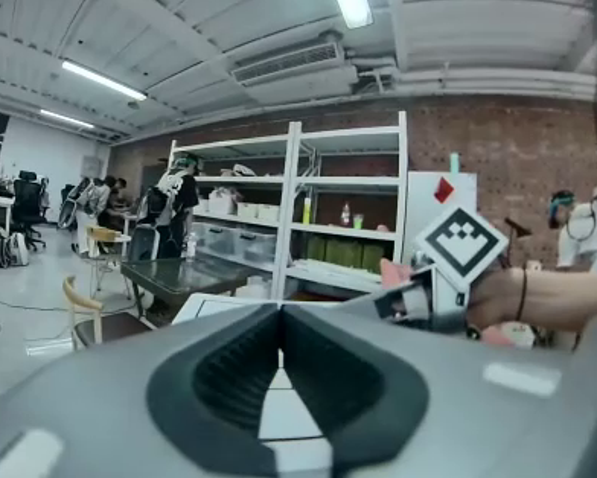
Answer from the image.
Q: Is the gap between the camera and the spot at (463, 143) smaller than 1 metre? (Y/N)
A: N.
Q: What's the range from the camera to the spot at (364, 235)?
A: About 1.89 metres.
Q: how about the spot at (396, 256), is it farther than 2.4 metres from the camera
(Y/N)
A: N.
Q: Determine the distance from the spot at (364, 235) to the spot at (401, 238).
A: About 0.29 metres.
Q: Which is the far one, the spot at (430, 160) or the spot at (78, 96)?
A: The spot at (78, 96).
